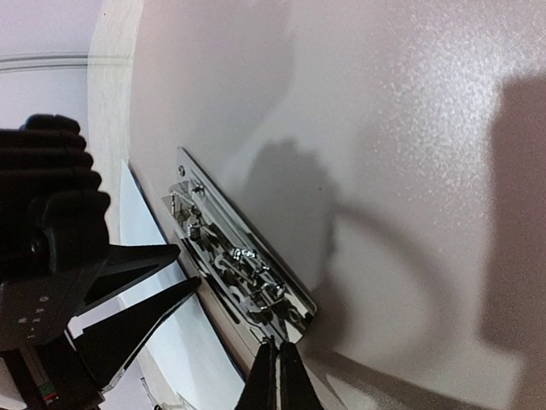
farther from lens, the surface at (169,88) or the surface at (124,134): surface at (124,134)
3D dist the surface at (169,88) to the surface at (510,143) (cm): 15.3
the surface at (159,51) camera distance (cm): 15.1
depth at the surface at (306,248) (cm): 8.4
